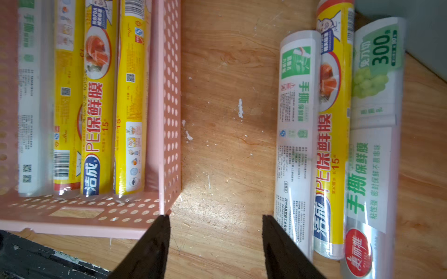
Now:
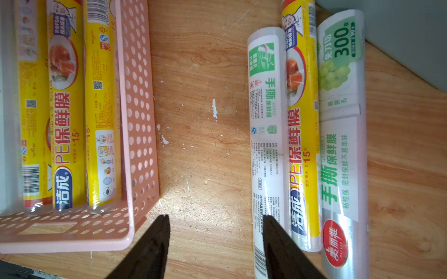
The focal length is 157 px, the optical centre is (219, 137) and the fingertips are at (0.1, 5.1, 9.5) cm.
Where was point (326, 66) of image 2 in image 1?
[362, 74]
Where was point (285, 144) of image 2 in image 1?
[314, 150]
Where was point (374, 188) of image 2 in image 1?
[399, 200]
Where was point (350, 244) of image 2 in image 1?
[374, 255]
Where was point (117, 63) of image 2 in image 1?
[150, 57]
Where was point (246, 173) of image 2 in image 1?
[268, 174]
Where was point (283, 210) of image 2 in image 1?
[308, 215]
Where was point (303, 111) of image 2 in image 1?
[334, 118]
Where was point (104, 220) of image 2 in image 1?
[130, 210]
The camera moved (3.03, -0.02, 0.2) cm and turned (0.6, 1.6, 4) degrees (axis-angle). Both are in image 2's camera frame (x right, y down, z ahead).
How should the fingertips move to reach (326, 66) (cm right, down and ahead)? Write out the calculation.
Same point in image 1: (362, 74)
Lens distortion: small
Corrected for the turn = (362, 74) rotated by (-0.6, -1.6, -4) degrees = (349, 68)
Shift in x = 349 − 326 = 23 px
Pixels from centre = 349 − 219 = 130 px
Depth = (focal length × move right − pixels from centre × move ahead) / shift = (157 × 3.03 − 130 × 0.2) / 23 = (475.71 − 26) / 23 = 449.71 / 23 = 19.6 cm
Right of the camera ≈ 13.5 cm
Down from the camera ≈ -8.2 cm
From the fingertips = (right, down, depth) − fingertips = (13.5, -8.2, 19.6) − (0.1, 5.1, 9.5) = (13.4, -13.3, 10.1) cm
Would closing now pinch that exact spot? no
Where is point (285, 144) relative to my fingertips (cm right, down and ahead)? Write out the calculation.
Same point in image 1: (314, 150)
Lens distortion: small
Corrected for the turn = (314, 150) rotated by (-0.6, -1.6, -4) degrees = (309, 145)
Shift in x = 309 − 285 = 24 px
Pixels from centre = 309 − 219 = 90 px
Depth = (focal length × move right − pixels from centre × move ahead) / shift = (157 × 3.03 − 90 × 0.2) / 24 = (475.71 − 18) / 24 = 457.71 / 24 = 19.1 cm
Right of the camera = (x − centre x) × depth / focal length = (285 − 219) × 19.1 / 157 = 8.0 cm
Down from the camera = (y − centre y) × depth / focal length = (144 − 137) × 19.1 / 157 = 0.9 cm
From the fingertips = (right, down, depth) − fingertips = (8.0, 0.9, 19.1) − (0.1, 5.1, 9.5) = (7.9, -4.2, 9.6) cm
Would closing now pinch that exact spot? no
